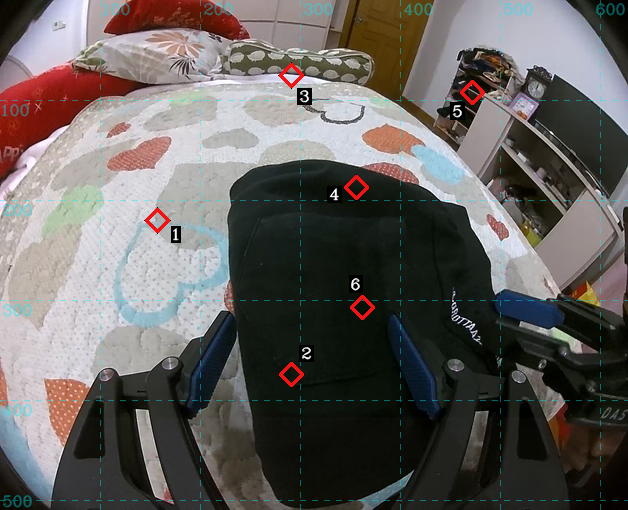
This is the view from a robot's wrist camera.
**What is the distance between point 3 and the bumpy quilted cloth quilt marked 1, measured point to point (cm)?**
55.2

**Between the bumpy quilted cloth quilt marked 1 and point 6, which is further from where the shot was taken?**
bumpy quilted cloth quilt marked 1

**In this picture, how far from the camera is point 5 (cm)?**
130.1

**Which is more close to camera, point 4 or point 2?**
point 2

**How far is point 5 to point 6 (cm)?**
223.8

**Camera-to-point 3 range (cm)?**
49.7

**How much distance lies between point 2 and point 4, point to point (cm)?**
10.6

